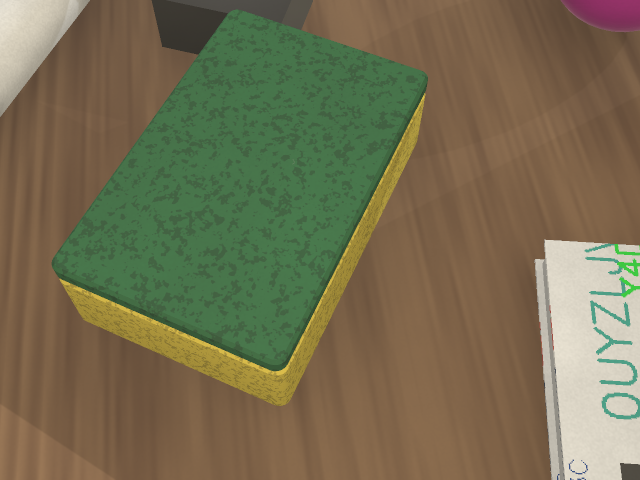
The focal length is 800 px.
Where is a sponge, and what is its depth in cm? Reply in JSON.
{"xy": [247, 204], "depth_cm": 21.4}
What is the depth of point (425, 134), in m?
0.268
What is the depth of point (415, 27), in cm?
29.3
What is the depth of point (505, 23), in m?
0.294
